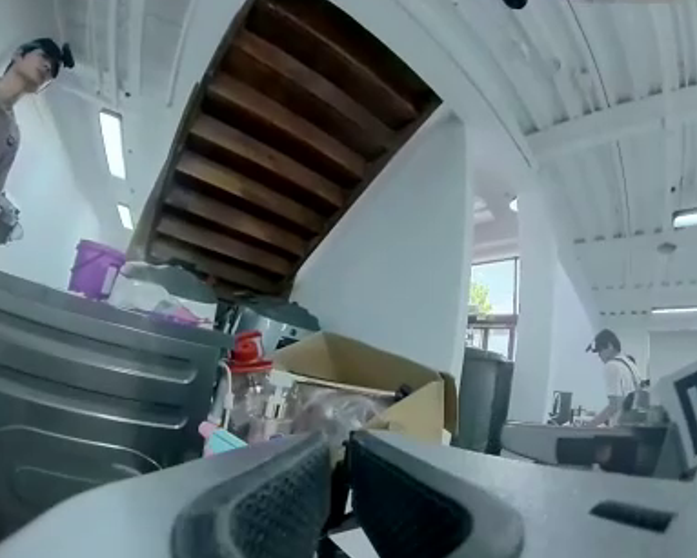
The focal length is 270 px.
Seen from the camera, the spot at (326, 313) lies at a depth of 2.0 metres.
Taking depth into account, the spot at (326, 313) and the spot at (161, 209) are 1.4 metres apart.
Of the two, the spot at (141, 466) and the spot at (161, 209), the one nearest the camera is the spot at (141, 466).
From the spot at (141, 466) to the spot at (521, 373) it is 1.9 metres.
